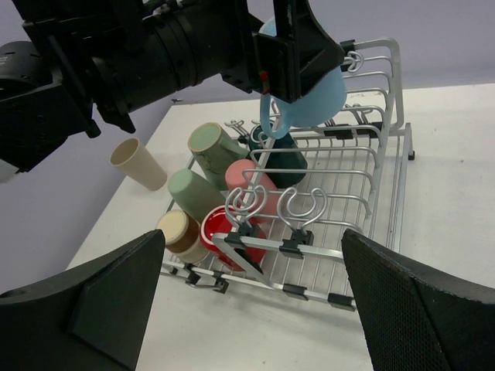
To reach the beige cup near x=129, y=158 from the image centre, should the gripper move away from or towards the image's right edge?
A) towards B) away from
=> B) away from
After turning the image 90 degrees clockwise, is the beige cup near x=129, y=158 below or above the dark teal cup near x=279, y=160?
A) below B) above
=> B) above
Would an on-camera flash light the light blue cup near x=322, y=103 more strongly than the beige cup near x=129, y=158?
A) no B) yes
=> B) yes
If the image is read out row by row starting from the top, is the dark teal cup near x=279, y=160 reached after the light blue cup near x=322, y=103?
A) yes B) no
=> A) yes
Relative to the light blue cup near x=322, y=103, is the camera's pointing error a leftward one?
A) yes B) no
=> A) yes
Camera's view: is rightward or leftward the way to push the light blue cup near x=322, y=103 so it ends up touching the red cup near x=215, y=223?
A) leftward B) rightward
=> A) leftward
